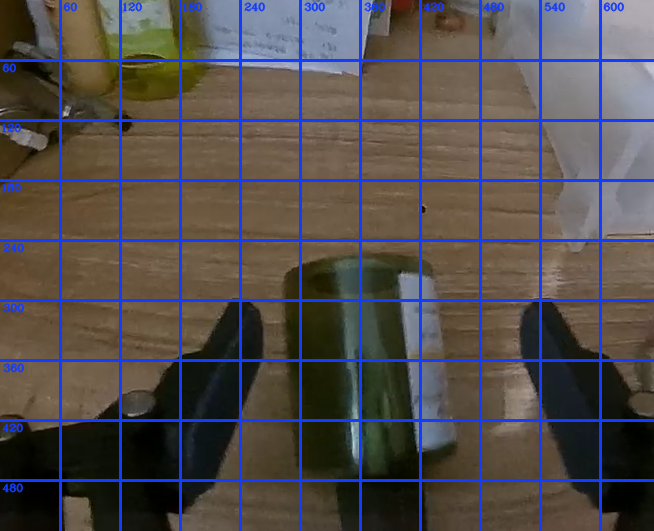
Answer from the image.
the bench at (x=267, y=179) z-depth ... 20.2 cm
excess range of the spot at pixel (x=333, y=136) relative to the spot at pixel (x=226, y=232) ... 2.9 cm
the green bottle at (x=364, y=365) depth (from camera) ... 10.9 cm
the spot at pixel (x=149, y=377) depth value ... 15.4 cm
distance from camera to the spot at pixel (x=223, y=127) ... 22.2 cm
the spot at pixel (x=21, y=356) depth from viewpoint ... 15.6 cm
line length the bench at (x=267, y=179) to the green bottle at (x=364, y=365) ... 11.5 cm
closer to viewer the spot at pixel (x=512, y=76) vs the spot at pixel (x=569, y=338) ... the spot at pixel (x=569, y=338)
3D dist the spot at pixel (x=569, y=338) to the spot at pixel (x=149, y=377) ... 12.9 cm
